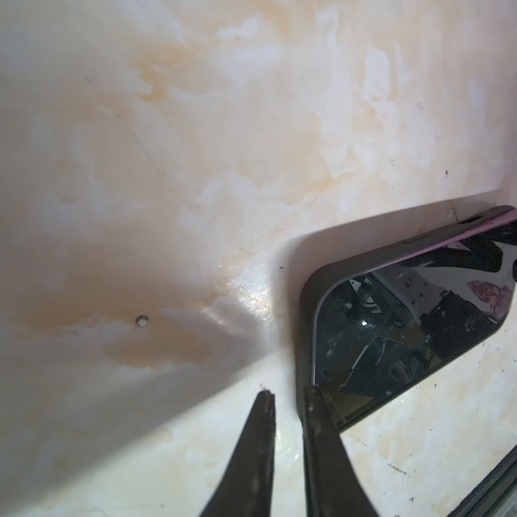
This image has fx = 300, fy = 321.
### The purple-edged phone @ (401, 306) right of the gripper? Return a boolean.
True

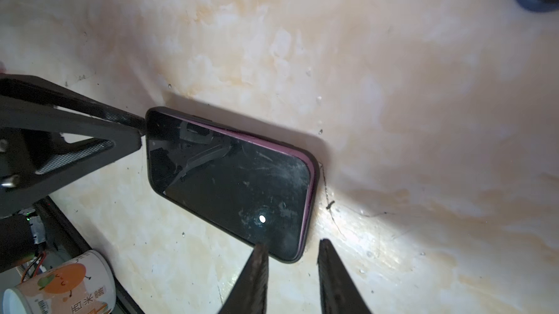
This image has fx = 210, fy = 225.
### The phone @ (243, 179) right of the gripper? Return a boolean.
False

